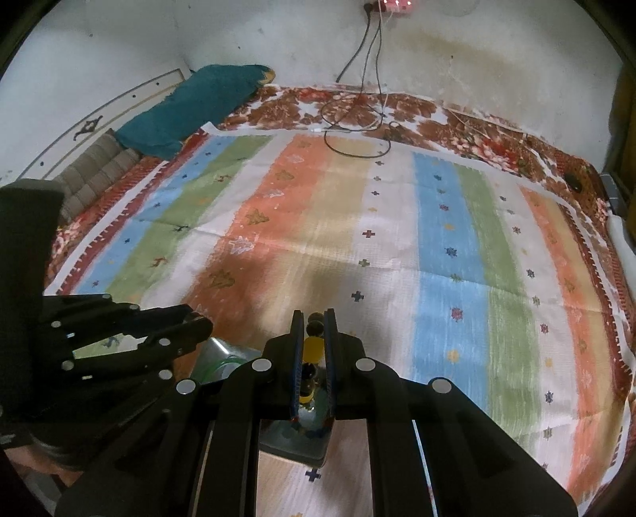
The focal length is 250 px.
What depth would a depth sensor at the camera report for the box at (294, 448)?
a) 2.0 inches b) 3.9 inches c) 7.9 inches
c)
What's the range from the camera to the spot at pixel (156, 167)?
a) 2.8 inches b) 22.6 inches c) 11.2 inches d) 5.6 inches
b)
Estimate how far from the lens the spot at pixel (220, 287) is.
a) 12.8 inches b) 3.7 inches c) 6.9 inches d) 23.6 inches
a)
Find the real distance, not the image one, between the spot at pixel (362, 258) and the box at (294, 448).
a) 4.9 inches b) 48.2 inches c) 22.5 inches d) 10.5 inches
d)
